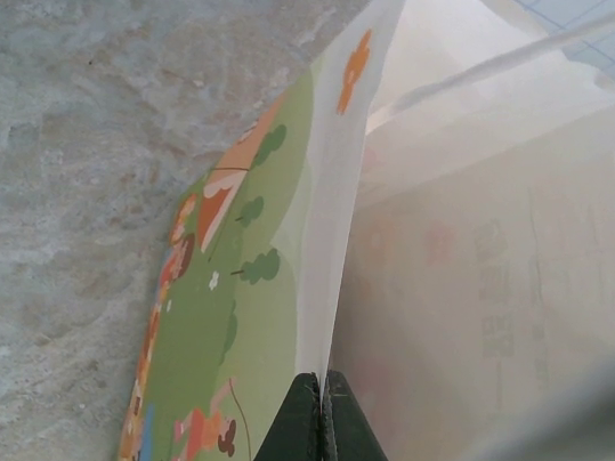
Operator: Given 24 mm, is the surface at (363, 457) nearer the camera than that? Reply YES or NO.
Robot: NO.
Operator: How far from the surface at (99, 235) is the surface at (29, 98)? Measure in mm.
Robot: Approx. 108 mm.
Operator: Quick check: how far is the surface at (363, 457) from the surface at (26, 75)? Measure in mm.
Robot: Approx. 360 mm.
Operator: Which of the surface at (26, 75) and the surface at (459, 328) is the camera farther from?
Robot: The surface at (26, 75).
Operator: Which lies at a shorter distance from the camera: the surface at (29, 98) or the surface at (164, 13)?
Robot: The surface at (29, 98).
Operator: How far into the scene is the surface at (323, 413), counting from the camera? Measure in mm.
Robot: Approx. 77 mm.
Operator: What's the distance from my viewpoint to the surface at (99, 235)? Measure in mm.
Robot: Approx. 316 mm.
